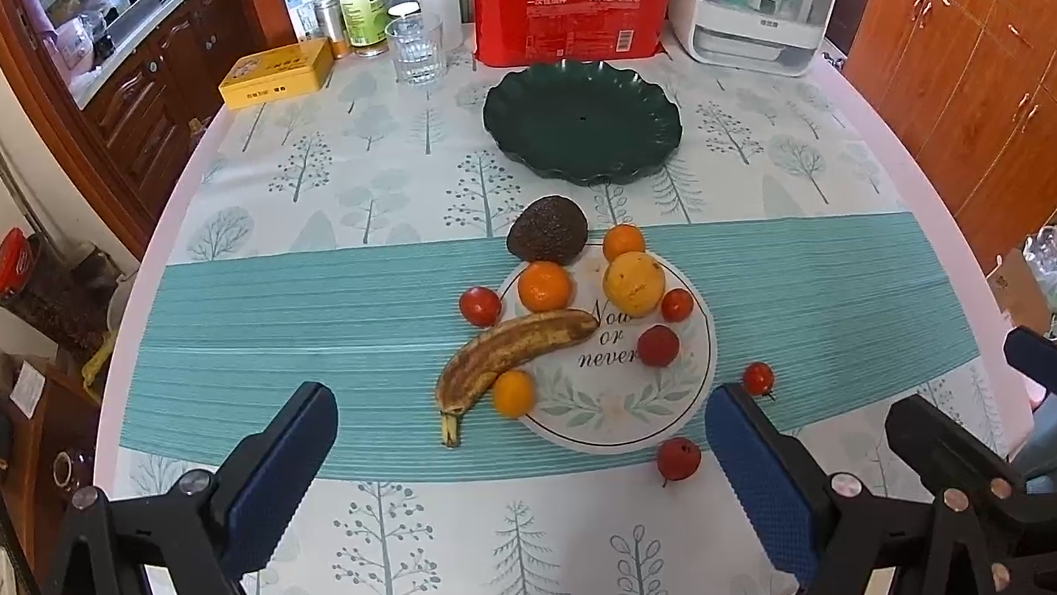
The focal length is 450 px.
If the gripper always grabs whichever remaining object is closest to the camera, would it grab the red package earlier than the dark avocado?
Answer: no
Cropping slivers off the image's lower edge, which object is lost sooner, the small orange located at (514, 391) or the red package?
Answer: the small orange
